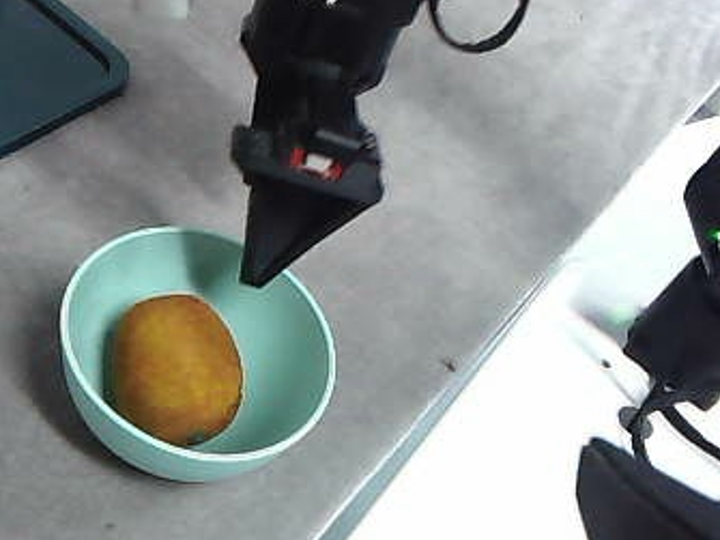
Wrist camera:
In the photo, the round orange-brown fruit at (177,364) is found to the left of the gripper.
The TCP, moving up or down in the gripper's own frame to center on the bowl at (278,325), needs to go 12.7 cm down.
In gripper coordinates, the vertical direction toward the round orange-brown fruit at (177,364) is down.
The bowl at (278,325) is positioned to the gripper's right.
